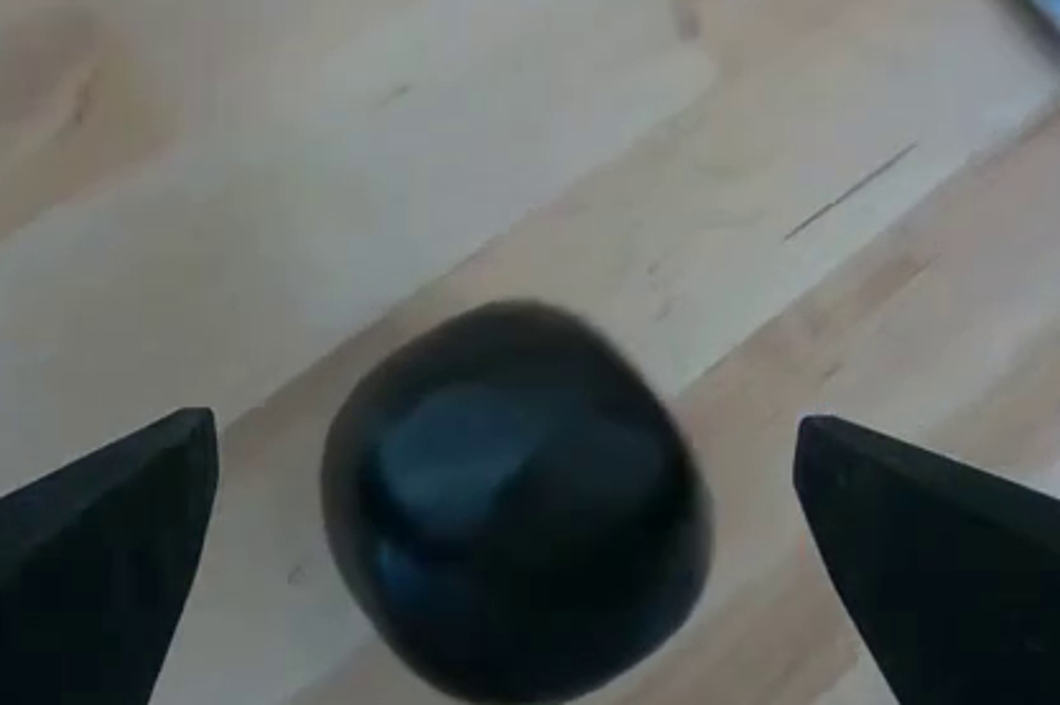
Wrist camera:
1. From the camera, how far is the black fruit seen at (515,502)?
~0.103m
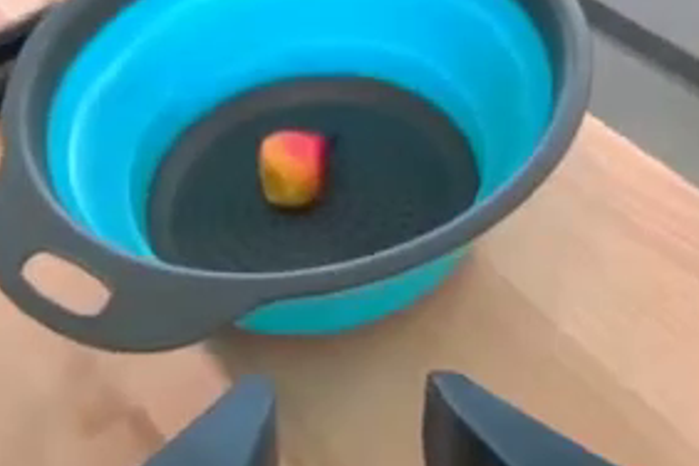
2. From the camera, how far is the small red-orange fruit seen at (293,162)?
~0.319m
